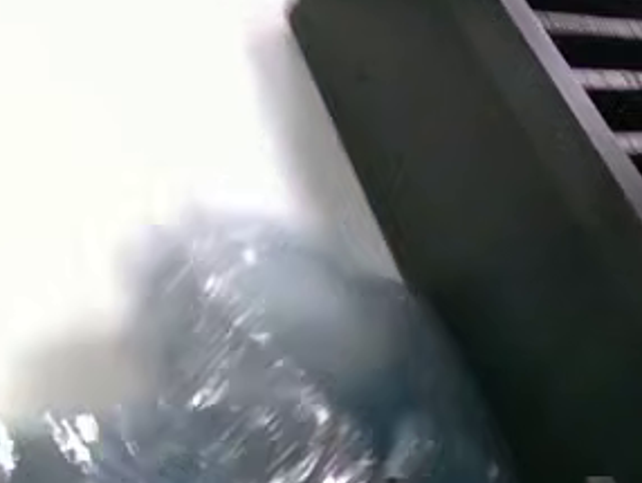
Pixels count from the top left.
Q1. Which is the closer of the two, the packaging near (212, 412) or the surface at (169, 90)?
A1. The packaging near (212, 412)

Q2. closer to camera: the surface at (506, 272) or the surface at (393, 120)?
A2. The surface at (506, 272)

Q3. depth of the surface at (324, 389)
A3. About 35.7cm

Q4. Which one is closer up, the surface at (609, 414) or the surface at (68, 299)?
A4. The surface at (609, 414)

